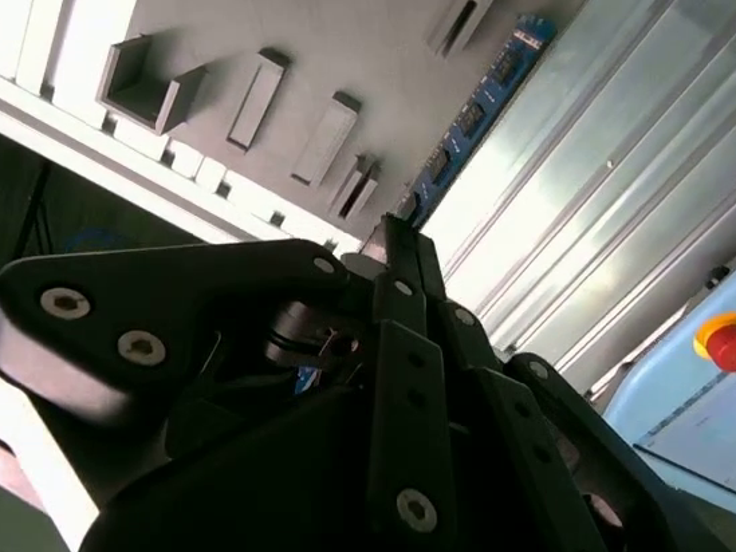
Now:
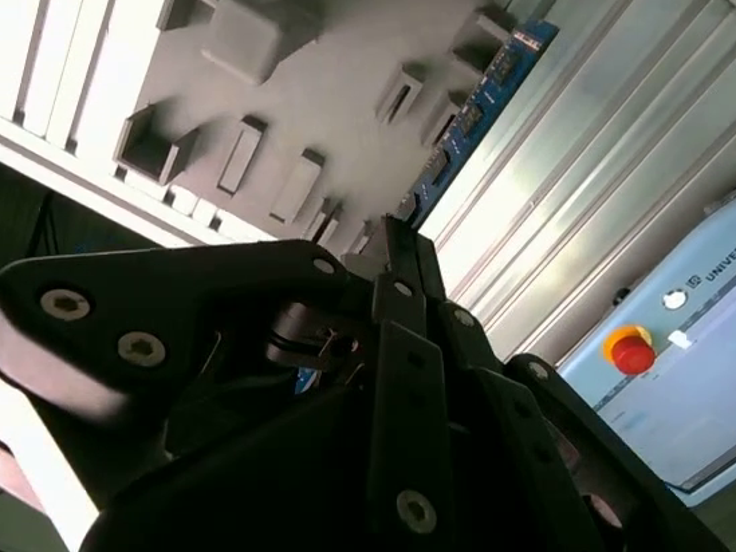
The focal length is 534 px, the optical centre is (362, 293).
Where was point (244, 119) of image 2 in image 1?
[262, 52]
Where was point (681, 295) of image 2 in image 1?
out of view
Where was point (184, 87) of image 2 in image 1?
[186, 13]
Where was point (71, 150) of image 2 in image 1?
[48, 97]
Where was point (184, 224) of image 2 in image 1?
[185, 189]
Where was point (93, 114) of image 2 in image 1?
[73, 50]
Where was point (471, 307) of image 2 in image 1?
[529, 291]
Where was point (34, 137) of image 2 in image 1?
[1, 80]
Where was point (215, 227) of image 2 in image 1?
[223, 193]
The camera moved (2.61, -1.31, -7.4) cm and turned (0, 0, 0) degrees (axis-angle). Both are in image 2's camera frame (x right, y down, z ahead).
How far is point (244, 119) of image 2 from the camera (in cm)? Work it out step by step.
In image 1: (262, 52)
Lens distortion: small
Corrected for the turn = (262, 52) rotated by (0, 0, 0) degrees = (262, 52)
Disparity in y = 52 - 119 = -67 px
Pixels from centre = 52 - 293 = -241 px
Depth = (focal length * move down - pixels from centre * move ahead) / disparity = (534 * (-1.31) - (-241) * (-7.4)) / (-67) = (-699.54 - 1783.4) / (-67) = -2482.94 / (-67) = 37.1 cm
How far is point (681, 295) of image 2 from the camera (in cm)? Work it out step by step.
In image 1: out of view, so can't triangulate
Depth by eye: about 38.3 cm
